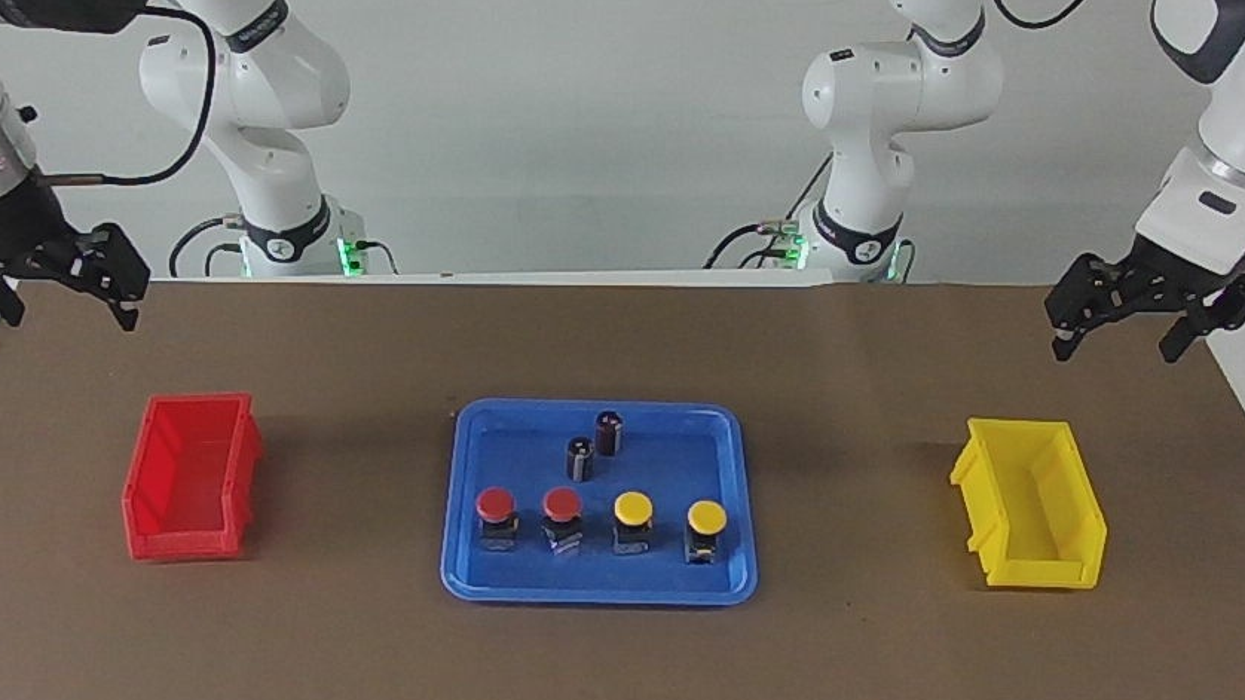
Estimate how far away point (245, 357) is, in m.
1.157
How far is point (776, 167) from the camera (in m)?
1.854
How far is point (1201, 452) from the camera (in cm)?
110.2
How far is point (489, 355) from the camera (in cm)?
117.0
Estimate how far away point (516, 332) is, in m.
1.197
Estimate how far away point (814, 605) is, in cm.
97.3
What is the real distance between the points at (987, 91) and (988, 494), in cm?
51.1
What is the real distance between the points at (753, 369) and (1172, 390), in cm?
53.0
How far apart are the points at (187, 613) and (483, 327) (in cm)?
50.4
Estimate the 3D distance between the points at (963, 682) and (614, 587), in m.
0.365
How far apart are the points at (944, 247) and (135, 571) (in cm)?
179.3
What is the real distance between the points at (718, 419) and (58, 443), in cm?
78.0
